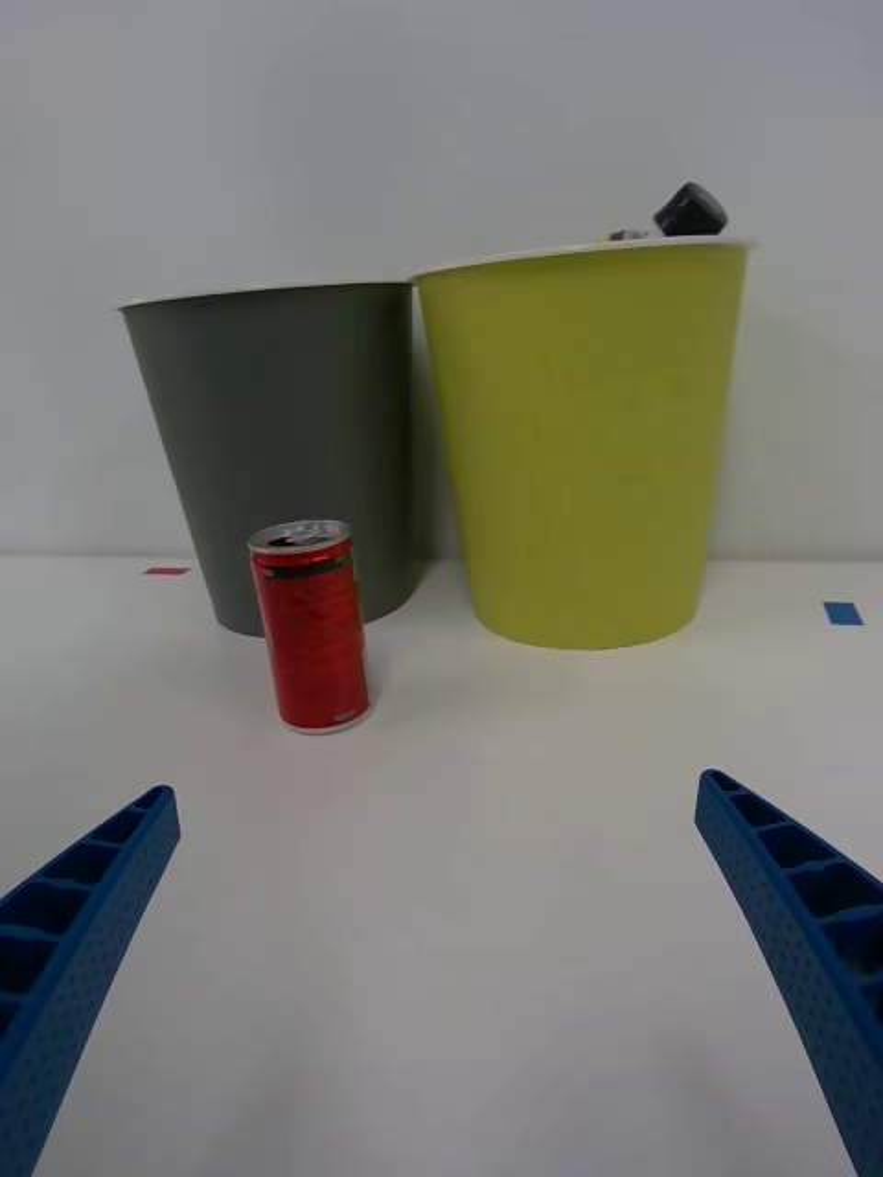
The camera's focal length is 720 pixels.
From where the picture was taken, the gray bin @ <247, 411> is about 43.8 centimeters away.
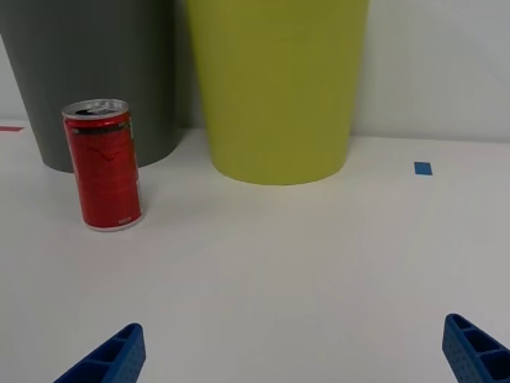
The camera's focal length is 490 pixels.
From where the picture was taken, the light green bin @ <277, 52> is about 44.5 centimeters away.
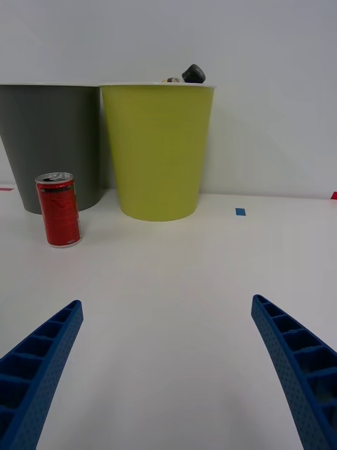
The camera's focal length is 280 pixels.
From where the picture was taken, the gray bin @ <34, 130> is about 45.0 centimeters away.
